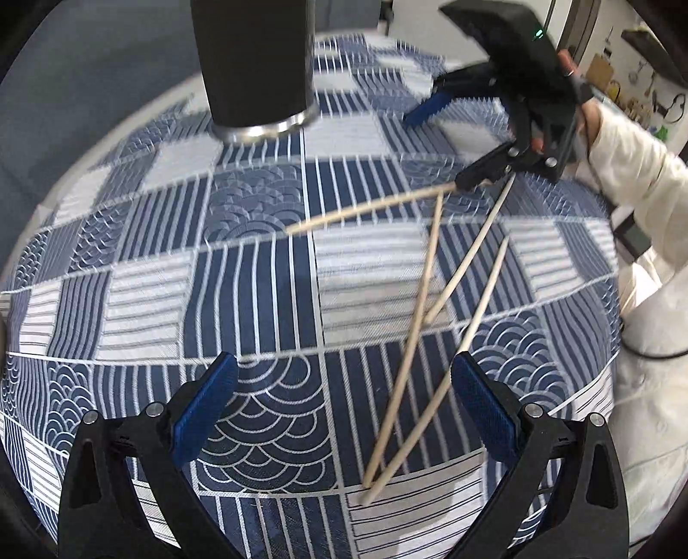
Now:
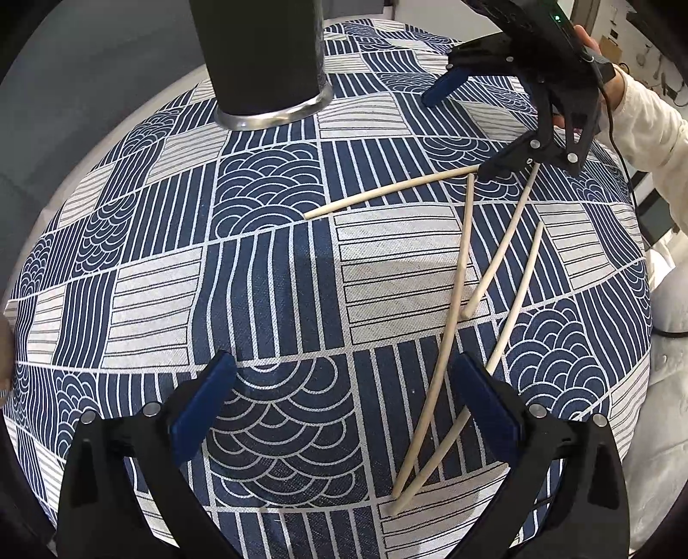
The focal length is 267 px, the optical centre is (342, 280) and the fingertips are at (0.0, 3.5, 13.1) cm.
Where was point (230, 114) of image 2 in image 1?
[223, 126]
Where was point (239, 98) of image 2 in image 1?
[232, 113]
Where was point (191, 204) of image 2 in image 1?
[183, 212]
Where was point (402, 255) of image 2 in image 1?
[371, 268]
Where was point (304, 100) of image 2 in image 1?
[292, 114]
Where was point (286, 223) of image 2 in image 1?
[269, 237]
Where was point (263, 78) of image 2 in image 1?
[255, 95]
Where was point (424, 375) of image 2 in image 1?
[388, 376]
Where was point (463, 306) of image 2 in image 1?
[425, 314]
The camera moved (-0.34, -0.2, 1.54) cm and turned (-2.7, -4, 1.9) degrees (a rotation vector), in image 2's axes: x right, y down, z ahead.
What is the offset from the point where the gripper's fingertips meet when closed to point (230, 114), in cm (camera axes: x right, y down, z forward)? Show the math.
Same point in image 1: (223, 126)
Lens distortion: too large to triangulate
Depth ≈ 17.7 cm
Right of the camera ≈ -9.4 cm
Down from the camera ≈ -14.0 cm
From the fingertips = (right, down, depth) - fingertips = (-9.4, -14.0, 17.7) - (0.0, 3.5, 13.1) = (-9.4, -17.5, 4.6) cm
Between the fingers? no
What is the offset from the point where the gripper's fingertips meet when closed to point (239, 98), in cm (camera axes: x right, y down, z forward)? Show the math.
Same point in image 1: (232, 113)
Lens distortion: too large to triangulate
Depth ≈ 16.2 cm
Right of the camera ≈ -8.1 cm
Down from the camera ≈ -14.4 cm
From the fingertips = (right, down, depth) - fingertips = (-8.1, -14.4, 16.2) - (0.0, 3.5, 13.1) = (-8.1, -17.9, 3.1) cm
Between the fingers? no
